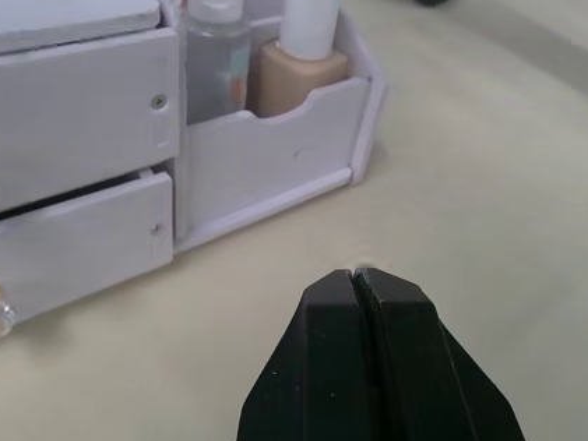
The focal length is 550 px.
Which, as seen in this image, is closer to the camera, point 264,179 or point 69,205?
point 69,205

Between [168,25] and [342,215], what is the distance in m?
0.149

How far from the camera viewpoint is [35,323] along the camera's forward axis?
0.742 feet

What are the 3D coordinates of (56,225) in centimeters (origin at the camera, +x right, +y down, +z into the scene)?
(-8.5, 0.2, 19.7)

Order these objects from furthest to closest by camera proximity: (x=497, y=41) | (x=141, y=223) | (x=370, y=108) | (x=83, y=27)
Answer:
(x=497, y=41) > (x=370, y=108) > (x=141, y=223) > (x=83, y=27)

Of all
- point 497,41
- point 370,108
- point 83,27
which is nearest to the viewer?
point 83,27

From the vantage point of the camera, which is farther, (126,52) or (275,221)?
(275,221)

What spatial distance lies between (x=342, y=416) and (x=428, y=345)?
0.016 meters

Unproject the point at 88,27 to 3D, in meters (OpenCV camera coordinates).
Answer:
(-0.062, -0.059, 0.170)

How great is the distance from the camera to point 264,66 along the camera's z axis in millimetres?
271

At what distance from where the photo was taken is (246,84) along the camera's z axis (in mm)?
262

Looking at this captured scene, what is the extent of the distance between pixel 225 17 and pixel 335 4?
5.7cm

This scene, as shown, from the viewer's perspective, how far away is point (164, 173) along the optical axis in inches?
8.55

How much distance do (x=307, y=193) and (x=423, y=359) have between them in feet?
0.753

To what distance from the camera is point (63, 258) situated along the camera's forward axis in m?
0.209

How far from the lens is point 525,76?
454 mm

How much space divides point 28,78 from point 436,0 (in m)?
0.448

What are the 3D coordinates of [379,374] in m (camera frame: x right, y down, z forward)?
(0.010, 0.019, 0.068)

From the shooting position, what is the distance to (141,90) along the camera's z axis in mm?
189

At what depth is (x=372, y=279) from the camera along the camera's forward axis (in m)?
0.086

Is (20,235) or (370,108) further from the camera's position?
(370,108)

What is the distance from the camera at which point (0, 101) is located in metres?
0.161

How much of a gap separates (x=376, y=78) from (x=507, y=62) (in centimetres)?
24.0
